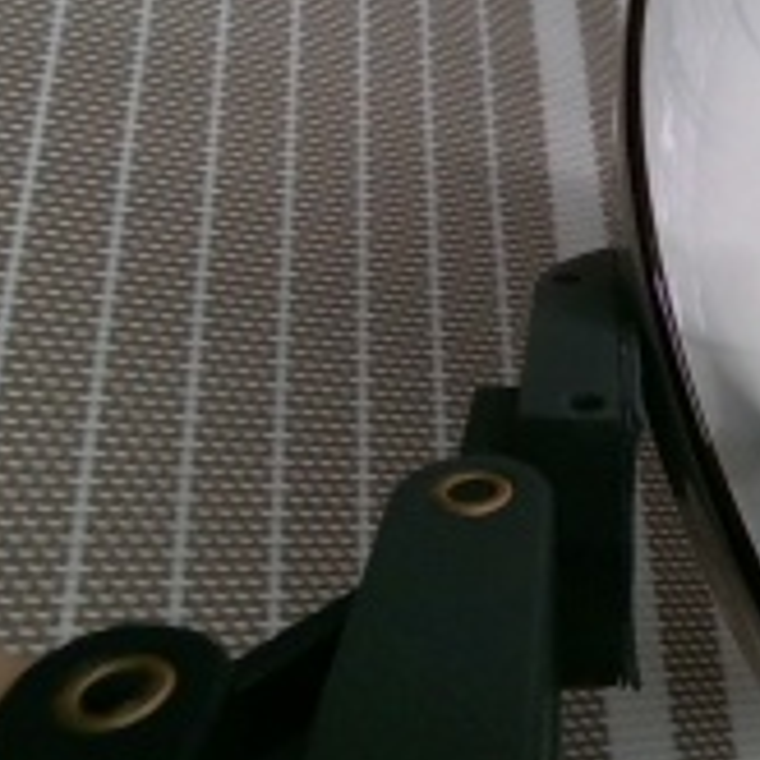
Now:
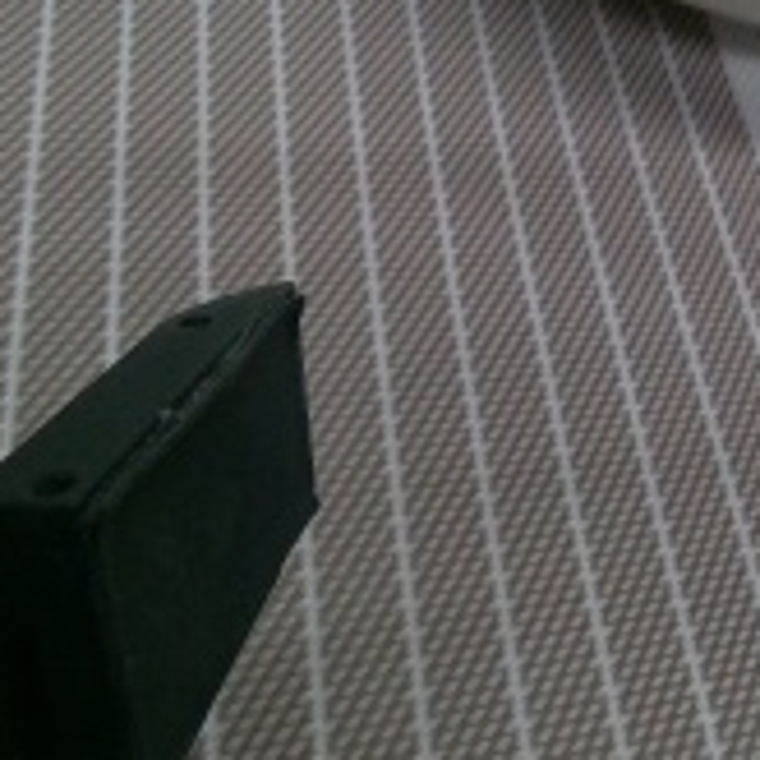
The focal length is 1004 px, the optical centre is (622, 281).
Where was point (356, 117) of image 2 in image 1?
[114, 288]
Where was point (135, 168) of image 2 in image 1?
out of view
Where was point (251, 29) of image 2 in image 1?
[3, 150]
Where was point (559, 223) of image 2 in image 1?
[335, 456]
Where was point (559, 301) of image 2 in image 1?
[313, 560]
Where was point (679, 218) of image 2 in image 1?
hidden
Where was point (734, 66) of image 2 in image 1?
hidden
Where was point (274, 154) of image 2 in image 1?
out of view
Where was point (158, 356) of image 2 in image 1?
on the gripper
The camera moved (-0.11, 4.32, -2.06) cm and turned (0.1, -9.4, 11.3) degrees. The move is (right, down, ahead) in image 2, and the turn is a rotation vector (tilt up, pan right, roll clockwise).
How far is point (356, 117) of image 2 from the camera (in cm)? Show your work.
Same point in image 1: (114, 288)
Lens distortion: small
Without the rotation = (114, 288) rotated by (-0.1, 9.4, -11.3) degrees = (316, 367)
Disparity in y = 367 - 117 = 250 px
Pixels from centre = 367 - 281 = 86 px
Depth = (focal length × move down - pixels from centre × move ahead) / disparity = (1004 × 4.32 - 86 × (-2.06)) / 250 = (4337.28 - (-177.16)) / 250 = 4514.44 / 250 = 18.1 cm
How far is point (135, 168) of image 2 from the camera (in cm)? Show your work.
Same point in image 1: out of view, so can't triangulate
Estimated depth ≈ 16.4 cm
